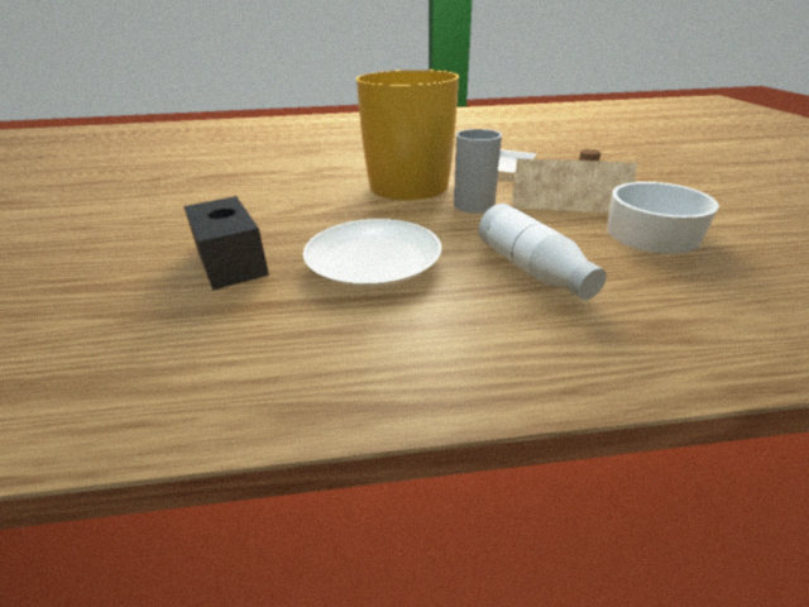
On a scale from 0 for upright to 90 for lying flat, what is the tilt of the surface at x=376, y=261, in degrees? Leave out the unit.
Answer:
90
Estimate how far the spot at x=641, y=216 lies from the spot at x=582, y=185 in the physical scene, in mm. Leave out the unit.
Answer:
117
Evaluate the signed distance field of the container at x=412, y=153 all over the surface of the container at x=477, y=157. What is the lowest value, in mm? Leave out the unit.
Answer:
23
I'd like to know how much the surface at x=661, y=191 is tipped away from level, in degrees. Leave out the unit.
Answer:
86
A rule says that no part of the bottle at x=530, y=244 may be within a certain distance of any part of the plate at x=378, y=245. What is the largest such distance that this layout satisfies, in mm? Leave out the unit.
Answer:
45
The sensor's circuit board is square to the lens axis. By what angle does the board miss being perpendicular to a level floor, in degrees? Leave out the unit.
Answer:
34
